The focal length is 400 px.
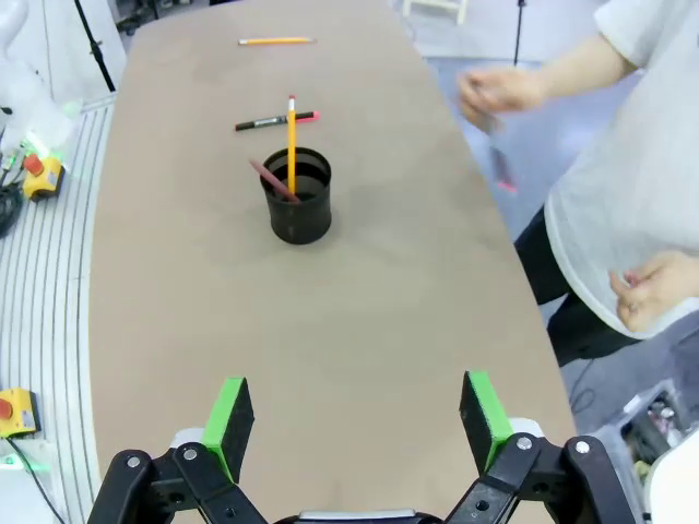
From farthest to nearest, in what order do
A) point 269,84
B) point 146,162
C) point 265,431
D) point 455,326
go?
point 269,84 > point 146,162 > point 455,326 > point 265,431

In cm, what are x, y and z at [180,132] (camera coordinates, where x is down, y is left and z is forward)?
(-23.0, 28.0, 58.9)

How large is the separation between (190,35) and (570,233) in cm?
85.8

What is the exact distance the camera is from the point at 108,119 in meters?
0.782

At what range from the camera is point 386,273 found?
50.5 centimetres

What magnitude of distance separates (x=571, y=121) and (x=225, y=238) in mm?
2256

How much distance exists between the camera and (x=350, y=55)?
68.4cm

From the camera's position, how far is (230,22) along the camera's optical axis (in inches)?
28.66

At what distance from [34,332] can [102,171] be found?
13.11 inches

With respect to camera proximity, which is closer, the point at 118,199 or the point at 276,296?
the point at 276,296

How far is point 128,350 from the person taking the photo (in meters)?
0.445

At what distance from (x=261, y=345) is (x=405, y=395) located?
18.0cm

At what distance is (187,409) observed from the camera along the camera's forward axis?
42.2 cm

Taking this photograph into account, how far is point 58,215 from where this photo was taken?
26.34 inches

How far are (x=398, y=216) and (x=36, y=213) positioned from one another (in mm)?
766

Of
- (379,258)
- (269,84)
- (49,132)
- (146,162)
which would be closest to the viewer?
(379,258)

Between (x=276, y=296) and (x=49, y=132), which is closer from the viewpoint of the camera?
(x=276, y=296)

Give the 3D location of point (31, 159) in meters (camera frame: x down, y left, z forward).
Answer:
(-0.233, 0.664, 0.610)

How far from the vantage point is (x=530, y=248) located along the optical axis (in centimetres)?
77.9

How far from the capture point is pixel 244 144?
581 mm

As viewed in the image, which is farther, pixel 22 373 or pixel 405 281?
pixel 22 373

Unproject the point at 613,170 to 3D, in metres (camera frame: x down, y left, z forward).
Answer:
(-0.148, -0.388, 0.479)

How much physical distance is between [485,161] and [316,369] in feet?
5.417
